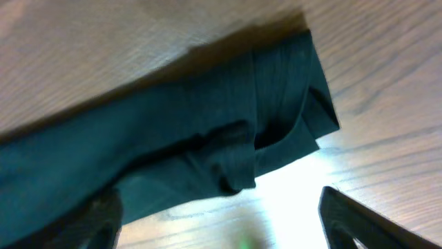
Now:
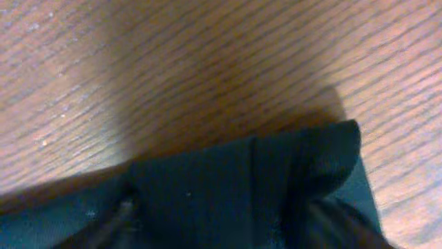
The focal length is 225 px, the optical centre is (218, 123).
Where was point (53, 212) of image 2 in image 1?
[143, 97]
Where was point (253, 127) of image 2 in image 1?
[255, 41]
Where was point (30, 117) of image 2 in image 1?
[126, 41]
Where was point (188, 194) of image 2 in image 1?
[219, 82]
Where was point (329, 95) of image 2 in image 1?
[302, 18]
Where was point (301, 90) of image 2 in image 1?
[284, 16]
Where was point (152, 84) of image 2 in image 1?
[196, 16]
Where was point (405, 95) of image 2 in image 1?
[350, 16]
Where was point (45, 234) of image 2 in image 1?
[140, 109]
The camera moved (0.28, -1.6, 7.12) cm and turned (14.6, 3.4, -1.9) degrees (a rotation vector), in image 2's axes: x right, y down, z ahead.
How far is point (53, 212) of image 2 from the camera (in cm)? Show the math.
In image 1: (143, 97)
Lens distortion: small
Corrected for the turn = (143, 97) rotated by (-14.6, -3.4, 1.9) degrees = (128, 152)
Parallax in x = 128 - 53 = 75 px
Pixels from centre = 128 - 218 = -90 px
Depth = (focal length * move right - pixels from centre * move ahead) / parallax = (225 * 0.28 - (-90) * 7.12) / 75 = (63 - (-640.8)) / 75 = 703.8 / 75 = 9.4 cm
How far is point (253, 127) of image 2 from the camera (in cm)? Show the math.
In image 1: (255, 41)
Lens distortion: small
Corrected for the turn = (255, 41) rotated by (-14.6, -3.4, 1.9) degrees = (241, 103)
Parallax in y = 103 - 127 = -24 px
Pixels from centre = 103 - 123 = -20 px
Depth = (focal length * move down - pixels from centre * move ahead) / parallax = (225 * (-1.6) - (-20) * 7.12) / (-24) = (-360 - (-142.4)) / (-24) = -217.6 / (-24) = 9.1 cm
